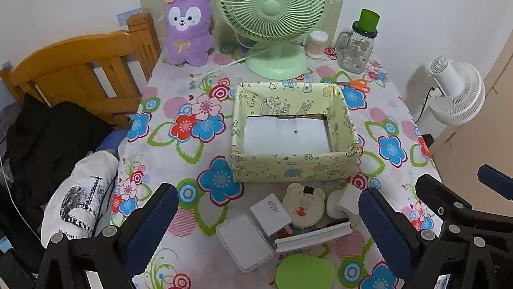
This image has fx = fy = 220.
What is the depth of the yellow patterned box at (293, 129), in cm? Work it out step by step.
True size ≈ 17.8 cm
Opposite edges: (293, 81), (294, 181)
Size in pixels = √((294 - 293)² + (181 - 81)²) = 100 px
Distance = focal length × true size / size in pixels = 220 × 17.8 / 100 = 39.2 cm
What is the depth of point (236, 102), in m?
0.360
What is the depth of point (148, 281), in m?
0.246
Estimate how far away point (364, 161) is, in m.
0.413
